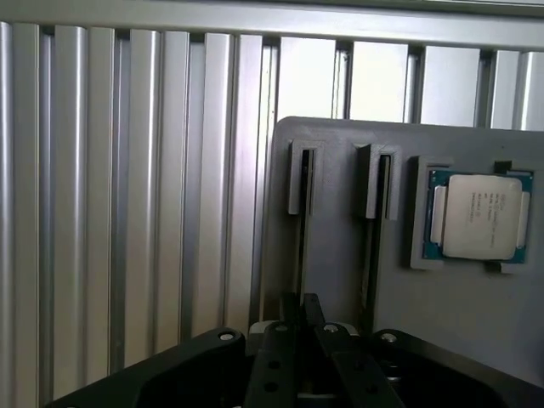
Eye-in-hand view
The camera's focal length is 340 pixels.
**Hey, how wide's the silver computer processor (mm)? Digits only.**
38

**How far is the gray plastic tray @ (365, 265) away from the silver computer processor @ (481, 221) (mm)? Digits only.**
61

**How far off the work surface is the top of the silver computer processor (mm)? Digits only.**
22

